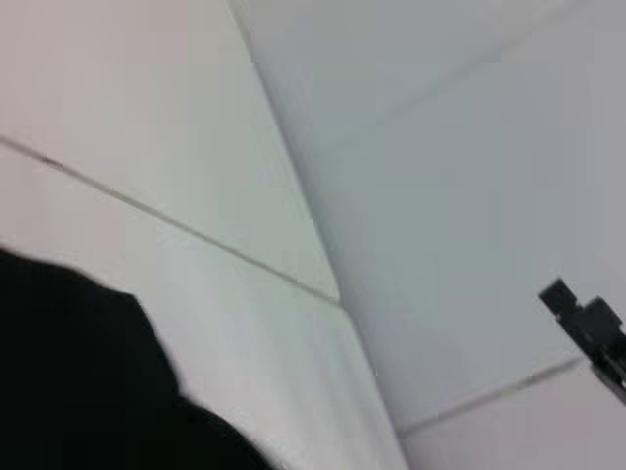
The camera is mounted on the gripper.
Is the gap between the camera and the spot at pixel <179, 139> smaller than 1000 mm?
(1) Yes
(2) No
=> (1)
distance from camera to the spot at pixel <388, 455>?
(1) 299 mm
(2) 439 mm
(3) 643 mm
(4) 204 mm
=> (3)
Compared to the spot at pixel <57, 72>, how much farther from the lens is the spot at pixel <374, 151>?
(1) 240 mm
(2) 400 mm
=> (2)
The spot at pixel <615, 442> further away than the spot at pixel <329, 134>?
(1) Yes
(2) No
=> (2)
What depth would a depth sensor at the camera report for the spot at pixel <259, 163>?
(1) 711 mm
(2) 1172 mm
=> (1)
Let me check the distance from the spot at pixel <57, 72> to the spot at pixel <329, 134>.
(1) 166 mm
(2) 475 mm
(3) 236 mm
(4) 335 mm
=> (2)
